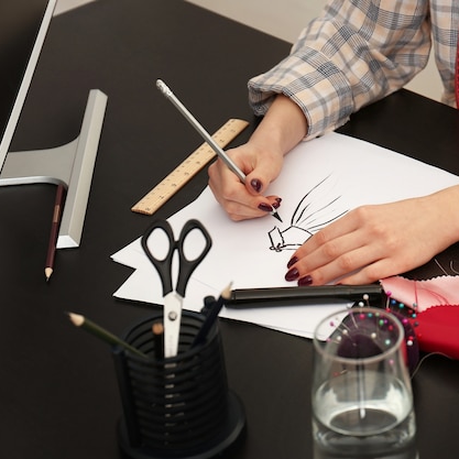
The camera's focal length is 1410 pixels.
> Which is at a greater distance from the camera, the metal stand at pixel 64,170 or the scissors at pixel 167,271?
metal stand
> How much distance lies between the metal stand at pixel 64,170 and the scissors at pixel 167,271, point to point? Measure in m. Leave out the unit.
0.419
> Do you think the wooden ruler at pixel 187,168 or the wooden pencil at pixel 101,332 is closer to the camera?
wooden pencil
